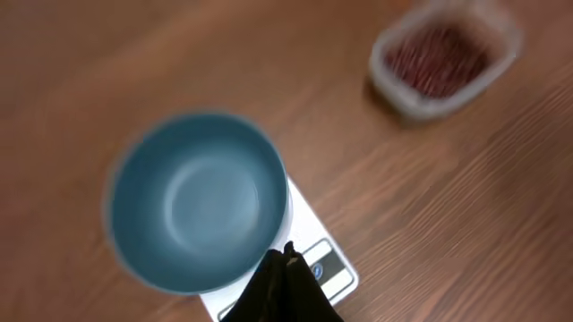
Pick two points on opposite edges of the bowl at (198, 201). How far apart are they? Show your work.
Physical size ≈ 16.7 cm
Edge pixels: (129, 271), (265, 136)
Size in pixels = sqrt((265 - 129)^2 + (271 - 136)^2) = 192 px
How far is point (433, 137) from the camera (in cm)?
37.8
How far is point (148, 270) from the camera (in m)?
0.255
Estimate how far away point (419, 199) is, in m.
0.353
